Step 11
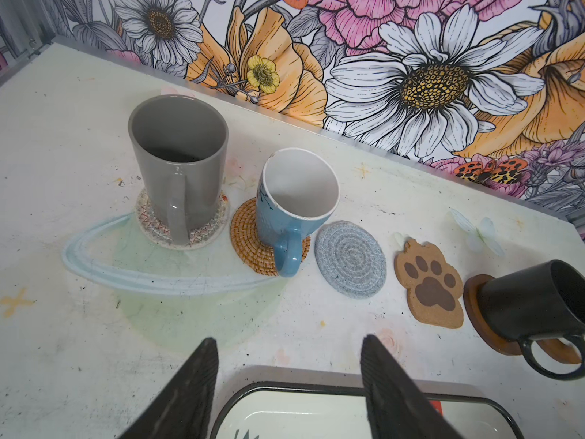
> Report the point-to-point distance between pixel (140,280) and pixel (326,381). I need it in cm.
22.2
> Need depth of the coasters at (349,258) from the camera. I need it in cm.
34.8
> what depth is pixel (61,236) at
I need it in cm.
25.4
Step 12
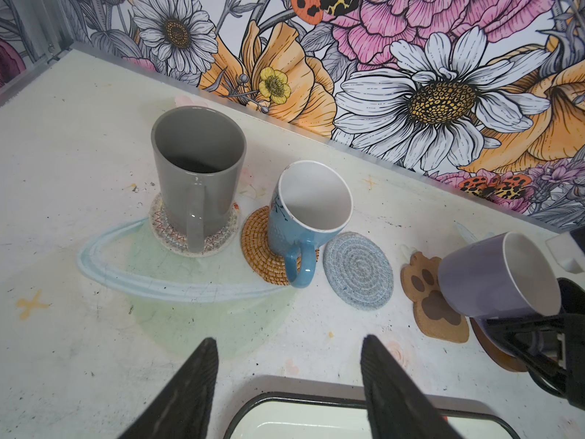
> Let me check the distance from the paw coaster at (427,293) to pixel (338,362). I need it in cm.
17.9
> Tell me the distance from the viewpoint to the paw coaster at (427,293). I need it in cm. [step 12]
37.2
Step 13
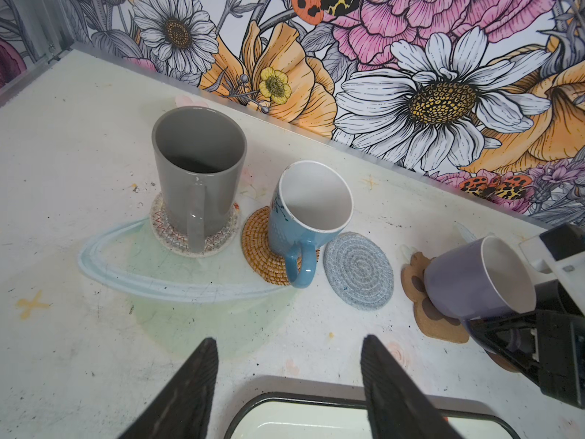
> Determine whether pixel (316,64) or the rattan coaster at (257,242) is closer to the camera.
rattan coaster at (257,242)
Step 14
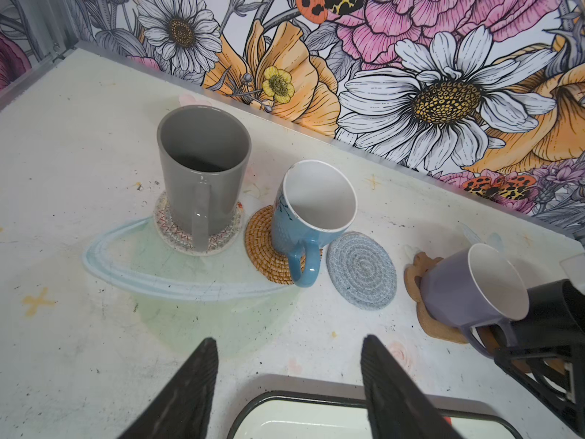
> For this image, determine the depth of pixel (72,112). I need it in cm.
32.3
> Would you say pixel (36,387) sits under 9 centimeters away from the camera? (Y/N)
N
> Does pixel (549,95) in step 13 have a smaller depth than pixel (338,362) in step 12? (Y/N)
N
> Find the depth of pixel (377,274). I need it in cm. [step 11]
35.1
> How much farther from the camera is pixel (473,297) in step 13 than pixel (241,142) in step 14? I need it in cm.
5.0
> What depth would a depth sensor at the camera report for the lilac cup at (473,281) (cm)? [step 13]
29.0
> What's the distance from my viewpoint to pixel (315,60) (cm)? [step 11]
39.7
